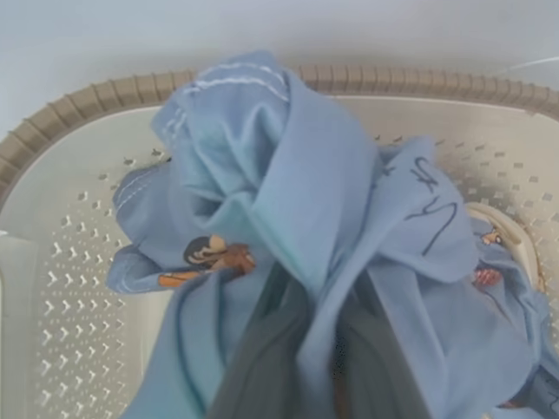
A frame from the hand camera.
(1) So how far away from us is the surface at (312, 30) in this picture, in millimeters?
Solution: About 148 mm
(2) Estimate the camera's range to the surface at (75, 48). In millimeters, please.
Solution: About 148 mm
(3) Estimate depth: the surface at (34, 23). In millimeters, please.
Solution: About 133 mm
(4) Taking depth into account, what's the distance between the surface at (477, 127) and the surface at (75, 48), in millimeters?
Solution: About 173 mm
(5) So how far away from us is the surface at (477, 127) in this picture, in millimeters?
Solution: About 197 mm
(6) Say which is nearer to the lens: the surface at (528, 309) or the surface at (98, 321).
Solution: The surface at (528, 309)
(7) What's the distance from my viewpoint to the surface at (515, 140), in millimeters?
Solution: About 199 mm
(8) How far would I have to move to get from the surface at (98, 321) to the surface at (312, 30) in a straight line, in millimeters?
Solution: About 181 mm
